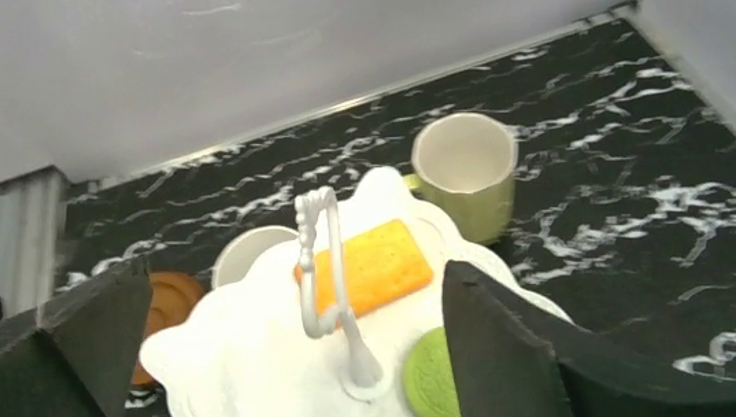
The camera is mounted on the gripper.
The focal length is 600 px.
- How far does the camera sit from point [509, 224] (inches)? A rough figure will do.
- Somewhere near 23 in.
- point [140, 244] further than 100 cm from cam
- no
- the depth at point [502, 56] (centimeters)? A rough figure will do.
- Estimated at 71 cm.
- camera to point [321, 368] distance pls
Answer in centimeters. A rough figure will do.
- About 25 cm from the camera.
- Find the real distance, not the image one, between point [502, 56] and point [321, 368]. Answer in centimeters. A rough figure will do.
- Somewhere around 55 cm.
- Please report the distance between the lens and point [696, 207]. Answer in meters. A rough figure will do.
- Looks like 0.56 m.
